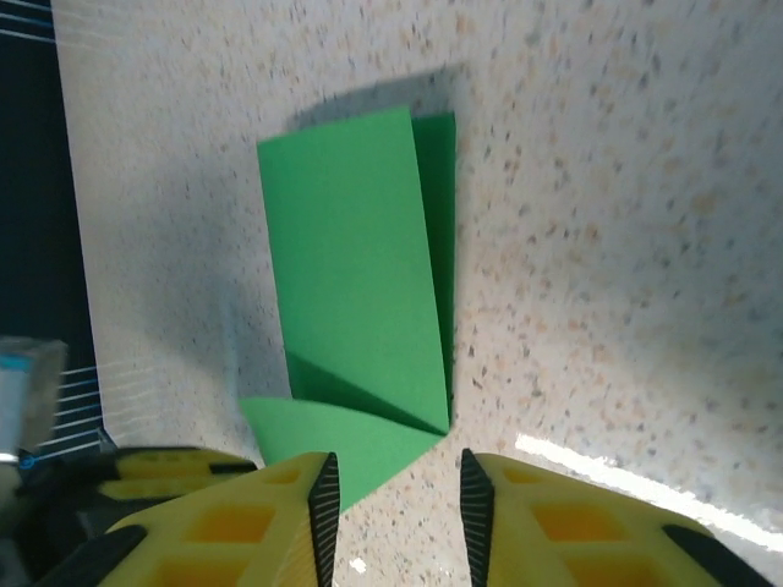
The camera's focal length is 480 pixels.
**In the direction the gripper is pointing, how far off is the paper at column 356, row 281 (millimeters)? Format: JSON**
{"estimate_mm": 91}

**The paper at column 356, row 281 - right of the hand or not? Format: JSON**
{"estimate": false}

